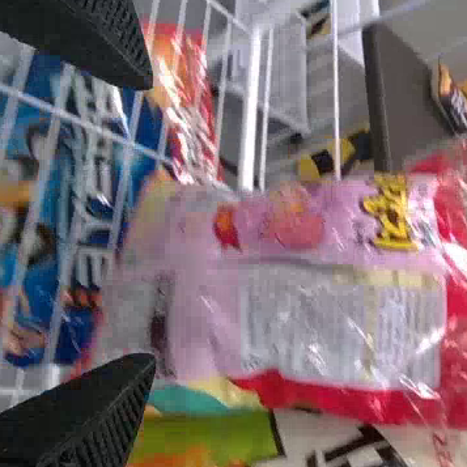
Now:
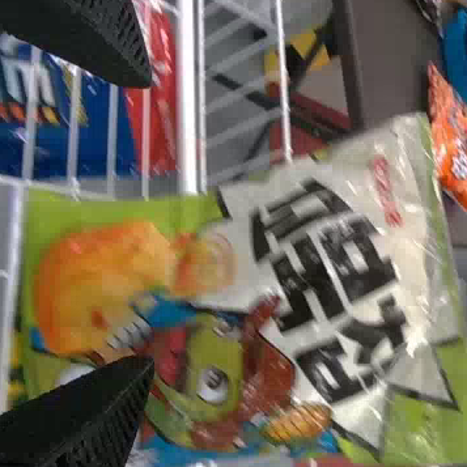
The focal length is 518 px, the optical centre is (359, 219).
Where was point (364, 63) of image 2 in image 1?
hidden
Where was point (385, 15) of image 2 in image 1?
[419, 139]
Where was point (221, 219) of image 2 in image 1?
[278, 454]
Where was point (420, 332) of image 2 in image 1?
out of view
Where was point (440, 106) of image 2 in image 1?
out of view
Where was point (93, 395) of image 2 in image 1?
on the gripper
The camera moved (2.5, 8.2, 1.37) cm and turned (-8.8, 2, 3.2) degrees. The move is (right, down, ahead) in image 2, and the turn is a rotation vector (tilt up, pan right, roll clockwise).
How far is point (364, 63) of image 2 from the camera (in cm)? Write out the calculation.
In image 1: hidden, so can't triangulate
Estimated depth ~ 100.1 cm
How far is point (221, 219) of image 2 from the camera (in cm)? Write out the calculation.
In image 1: (278, 454)
Lens distortion: small
Without the rotation = (278, 454) rotated by (8.8, -2, -3.2) degrees = (275, 369)
Parallax in y = 369 - 219 = 150 px
Pixels from centre = 369 - 219 = 150 px
Depth = (focal length * move down - pixels from centre * move ahead) / parallax = (518 * 8.2 - 150 * 1.37) / 150 = (4247.6 - 205.5) / 150 = 4042.1 / 150 = 26.9 cm
